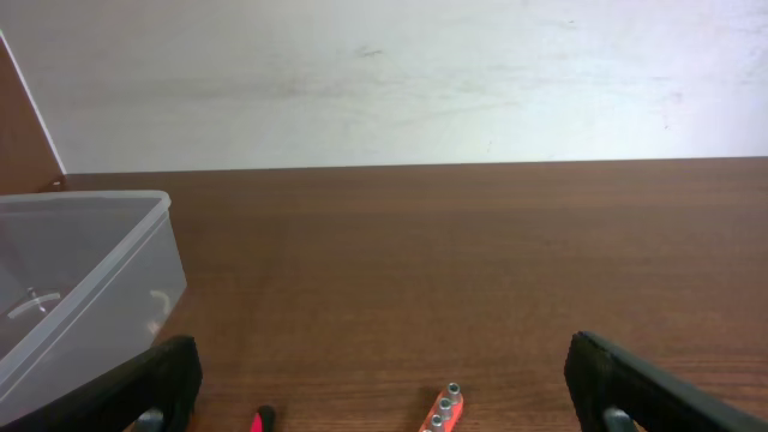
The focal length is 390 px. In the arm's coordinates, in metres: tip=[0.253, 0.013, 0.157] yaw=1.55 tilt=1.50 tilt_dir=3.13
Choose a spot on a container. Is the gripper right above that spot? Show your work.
Container: pixel (94, 282)
Going straight down, the gripper lands: below the image
Offset right in the image ≈ -0.186 m
Offset up in the image ≈ 0.122 m
Image right, in the arm's axes = (cos(yaw), sin(yaw)) = (cos(1.55), sin(1.55)) = (0.021, 1.000)
Image up, in the arm's axes = (-sin(yaw), cos(yaw)) = (-1.000, 0.021)
Move = offset right × image right + offset up × image up = -0.186 × (0.021, 1.000) + 0.122 × (-1.000, 0.021) = (-0.126, -0.183) m
Target = tip + move = (0.253, 0.013) + (-0.126, -0.183) = (0.127, -0.170) m
Distance to move = √((-0.126)² + (-0.183)²) = 0.222 m
Lined up (within 0.02 m)? 0.222 ≥ 0.02, so no
